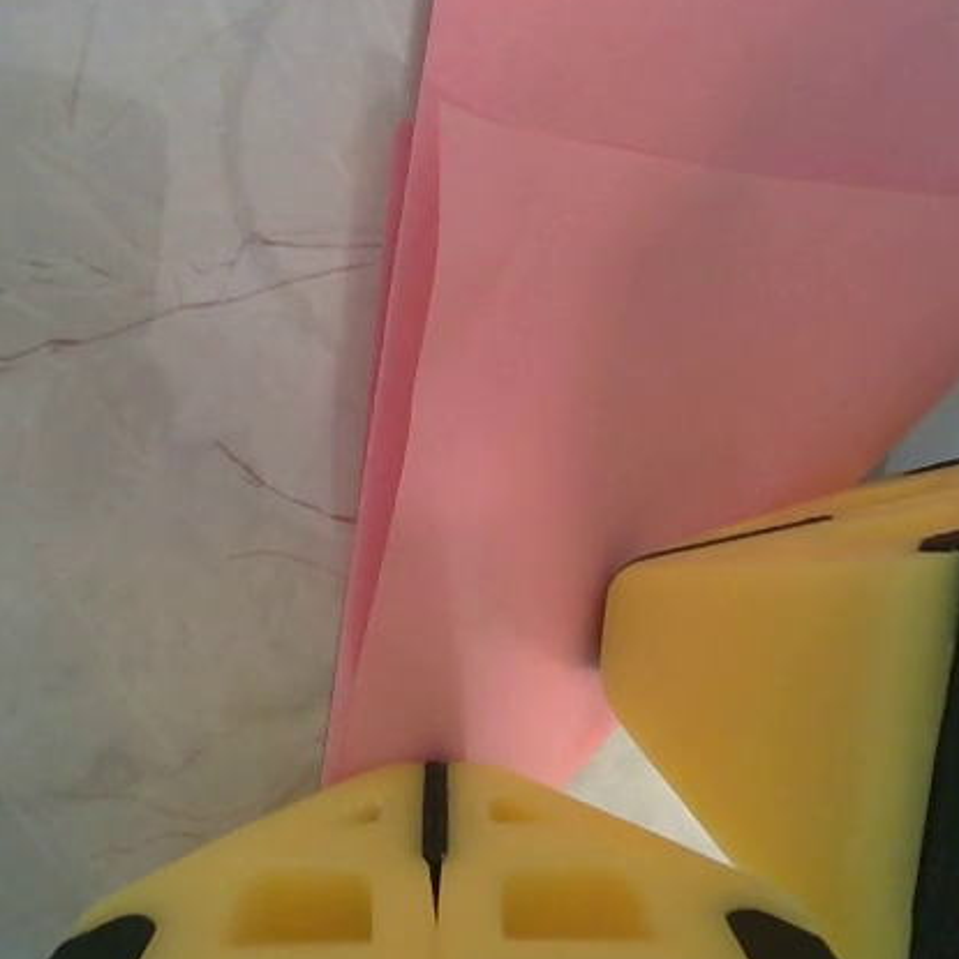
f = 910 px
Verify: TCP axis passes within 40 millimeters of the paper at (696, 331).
no

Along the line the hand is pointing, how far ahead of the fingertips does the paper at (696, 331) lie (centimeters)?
2.2

